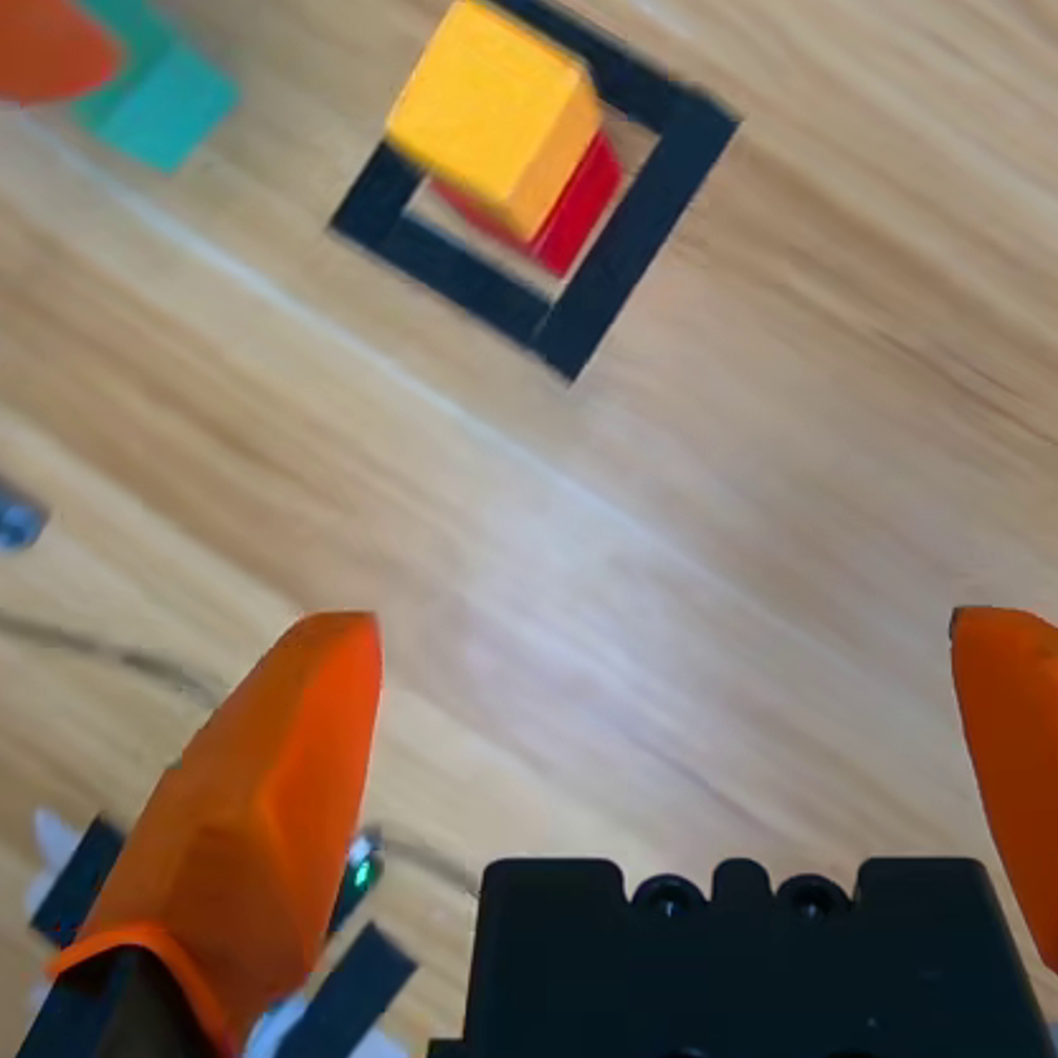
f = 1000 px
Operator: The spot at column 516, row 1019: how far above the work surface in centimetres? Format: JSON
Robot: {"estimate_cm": 27.1}
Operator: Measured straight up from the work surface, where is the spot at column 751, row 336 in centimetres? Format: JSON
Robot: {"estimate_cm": 0.0}
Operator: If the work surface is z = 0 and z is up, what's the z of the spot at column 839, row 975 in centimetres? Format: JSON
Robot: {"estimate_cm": 26.5}
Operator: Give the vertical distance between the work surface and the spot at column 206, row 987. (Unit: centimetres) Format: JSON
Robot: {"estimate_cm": 25.4}
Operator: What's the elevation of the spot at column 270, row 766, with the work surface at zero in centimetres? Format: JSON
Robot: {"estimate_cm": 23.8}
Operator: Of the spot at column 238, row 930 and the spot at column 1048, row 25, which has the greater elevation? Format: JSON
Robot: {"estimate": "spot at column 238, row 930"}
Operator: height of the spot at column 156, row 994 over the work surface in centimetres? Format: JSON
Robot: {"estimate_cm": 26.0}
